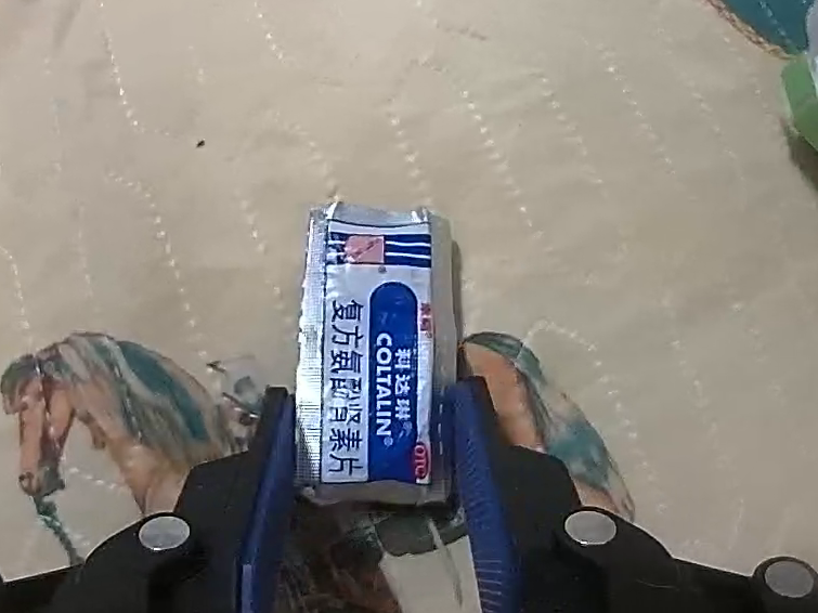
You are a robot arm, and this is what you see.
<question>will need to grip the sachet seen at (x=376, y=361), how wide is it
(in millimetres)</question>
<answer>29 millimetres</answer>
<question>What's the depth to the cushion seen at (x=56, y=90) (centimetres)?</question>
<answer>14.7 centimetres</answer>
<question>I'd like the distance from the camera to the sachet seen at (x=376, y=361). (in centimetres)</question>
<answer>11.9 centimetres</answer>
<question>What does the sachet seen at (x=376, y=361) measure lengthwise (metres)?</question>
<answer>0.053 metres</answer>
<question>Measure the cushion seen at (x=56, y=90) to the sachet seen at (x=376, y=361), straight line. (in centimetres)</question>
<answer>10.1 centimetres</answer>
